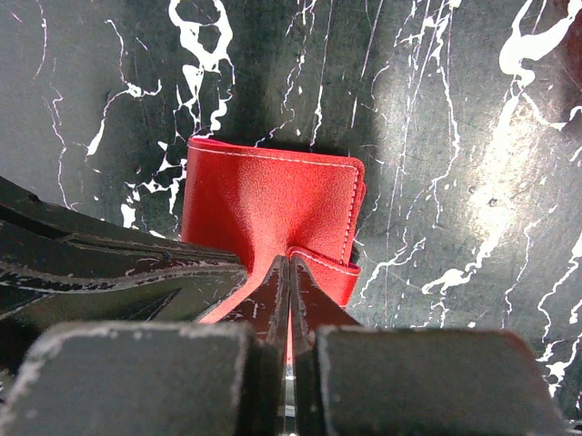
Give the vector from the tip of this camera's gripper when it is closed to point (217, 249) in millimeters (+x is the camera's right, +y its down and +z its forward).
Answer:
(-32, -7, 7)

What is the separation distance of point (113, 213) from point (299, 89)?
0.358 ft

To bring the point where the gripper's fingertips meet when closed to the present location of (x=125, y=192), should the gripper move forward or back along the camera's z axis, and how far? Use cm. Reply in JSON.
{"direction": "forward", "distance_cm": 2.2}

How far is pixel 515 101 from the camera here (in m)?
0.141

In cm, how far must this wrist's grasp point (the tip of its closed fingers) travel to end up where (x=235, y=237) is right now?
2.9

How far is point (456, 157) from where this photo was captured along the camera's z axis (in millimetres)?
151

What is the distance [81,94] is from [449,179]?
167 millimetres

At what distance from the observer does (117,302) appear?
0.111m

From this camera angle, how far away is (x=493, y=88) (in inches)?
5.52

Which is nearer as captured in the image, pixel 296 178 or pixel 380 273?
pixel 296 178

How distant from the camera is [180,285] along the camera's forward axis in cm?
12.8

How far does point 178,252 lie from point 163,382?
0.105 meters

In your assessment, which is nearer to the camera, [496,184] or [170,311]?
[170,311]

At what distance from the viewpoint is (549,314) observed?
0.174m

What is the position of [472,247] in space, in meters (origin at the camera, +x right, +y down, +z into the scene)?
(0.083, 0.012, 0.165)

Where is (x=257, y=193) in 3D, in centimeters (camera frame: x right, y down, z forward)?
(-1.6, -1.2, 15.1)

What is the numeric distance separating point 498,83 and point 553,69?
20 mm

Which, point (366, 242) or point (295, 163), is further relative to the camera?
point (366, 242)

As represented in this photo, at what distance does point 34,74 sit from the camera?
0.508 ft

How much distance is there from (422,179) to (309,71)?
0.067 meters

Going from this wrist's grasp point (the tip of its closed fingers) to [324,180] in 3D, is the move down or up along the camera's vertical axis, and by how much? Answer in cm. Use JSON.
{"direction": "up", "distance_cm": 3.6}

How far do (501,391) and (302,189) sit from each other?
12.2 centimetres

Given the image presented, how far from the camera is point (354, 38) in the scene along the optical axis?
139 millimetres

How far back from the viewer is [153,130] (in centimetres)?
15.9

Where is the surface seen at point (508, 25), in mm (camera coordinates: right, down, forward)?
(80, -74, 132)
